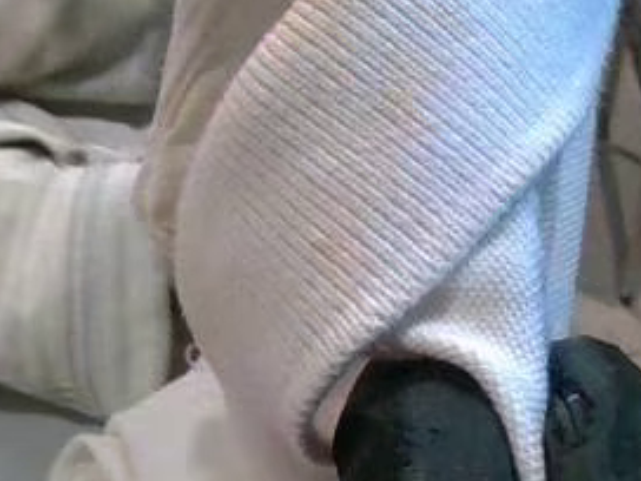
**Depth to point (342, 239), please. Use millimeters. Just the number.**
79

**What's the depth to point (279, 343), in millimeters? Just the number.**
83

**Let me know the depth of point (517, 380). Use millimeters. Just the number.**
74

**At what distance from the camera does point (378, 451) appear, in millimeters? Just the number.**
69

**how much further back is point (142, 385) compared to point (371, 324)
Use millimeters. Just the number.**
260

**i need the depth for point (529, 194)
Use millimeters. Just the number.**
81

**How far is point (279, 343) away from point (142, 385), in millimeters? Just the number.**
263

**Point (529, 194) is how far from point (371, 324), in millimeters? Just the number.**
18

